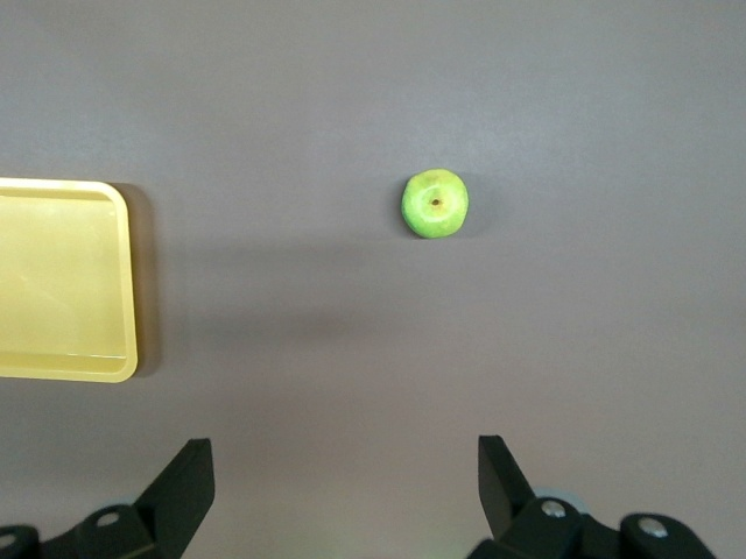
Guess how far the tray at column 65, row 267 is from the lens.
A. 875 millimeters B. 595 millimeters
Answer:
B
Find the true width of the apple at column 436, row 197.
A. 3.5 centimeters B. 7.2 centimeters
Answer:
B
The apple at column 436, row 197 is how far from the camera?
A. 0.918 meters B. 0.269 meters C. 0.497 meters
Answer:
C
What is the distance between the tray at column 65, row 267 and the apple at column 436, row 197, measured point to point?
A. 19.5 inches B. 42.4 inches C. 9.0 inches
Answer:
A
